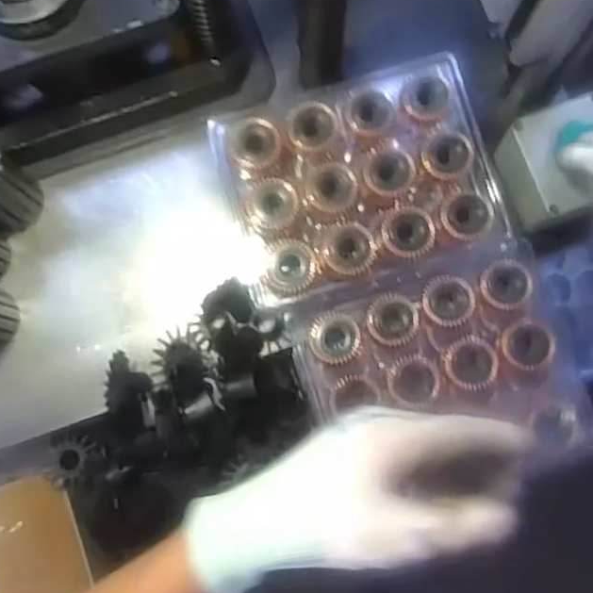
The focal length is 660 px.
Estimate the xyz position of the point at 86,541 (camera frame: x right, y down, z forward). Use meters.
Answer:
(-0.176, 0.206, 0.554)

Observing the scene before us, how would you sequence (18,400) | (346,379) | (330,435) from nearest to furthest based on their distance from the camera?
1. (330,435)
2. (346,379)
3. (18,400)

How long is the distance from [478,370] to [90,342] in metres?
0.311

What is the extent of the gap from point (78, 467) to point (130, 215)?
0.704ft

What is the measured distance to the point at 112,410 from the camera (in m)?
0.528

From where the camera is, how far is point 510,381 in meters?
0.501

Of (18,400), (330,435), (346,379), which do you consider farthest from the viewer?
(18,400)

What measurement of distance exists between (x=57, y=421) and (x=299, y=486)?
0.285 metres

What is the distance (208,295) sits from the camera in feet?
1.771

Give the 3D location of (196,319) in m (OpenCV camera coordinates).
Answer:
(-0.082, 0.019, 0.546)

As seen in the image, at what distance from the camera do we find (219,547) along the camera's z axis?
31.4 centimetres

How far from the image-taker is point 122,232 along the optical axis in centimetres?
56.0

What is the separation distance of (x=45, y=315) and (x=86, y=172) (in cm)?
12.6

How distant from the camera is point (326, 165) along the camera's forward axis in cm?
48.8

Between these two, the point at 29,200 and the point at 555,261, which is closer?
the point at 29,200

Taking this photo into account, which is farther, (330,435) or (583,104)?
(583,104)

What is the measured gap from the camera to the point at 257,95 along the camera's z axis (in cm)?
58.5

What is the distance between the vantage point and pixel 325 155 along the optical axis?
494 mm

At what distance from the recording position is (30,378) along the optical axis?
546 mm

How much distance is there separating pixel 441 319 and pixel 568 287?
1.522 ft

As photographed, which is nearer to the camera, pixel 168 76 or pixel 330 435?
pixel 330 435

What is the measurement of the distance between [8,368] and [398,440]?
36.4cm

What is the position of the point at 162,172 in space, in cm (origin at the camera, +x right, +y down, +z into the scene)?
(-11.3, -10.4, 56.7)
